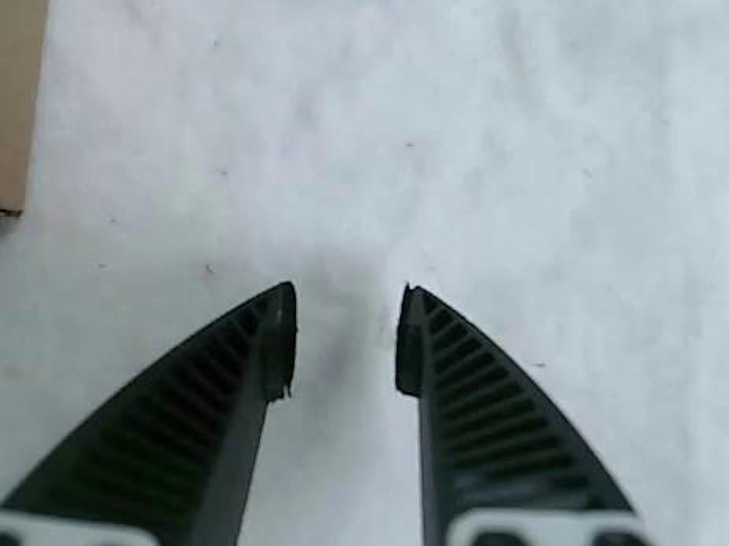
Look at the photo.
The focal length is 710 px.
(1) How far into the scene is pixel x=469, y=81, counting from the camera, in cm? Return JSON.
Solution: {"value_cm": 18.7}
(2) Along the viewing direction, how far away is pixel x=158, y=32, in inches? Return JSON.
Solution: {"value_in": 7.0}
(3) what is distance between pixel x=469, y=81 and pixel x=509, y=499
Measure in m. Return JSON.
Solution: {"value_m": 0.125}
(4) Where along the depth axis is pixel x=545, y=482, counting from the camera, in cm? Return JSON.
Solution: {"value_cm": 9.3}
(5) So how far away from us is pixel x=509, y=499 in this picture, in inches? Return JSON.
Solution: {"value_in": 3.6}
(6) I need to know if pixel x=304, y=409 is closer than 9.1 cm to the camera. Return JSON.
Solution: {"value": false}
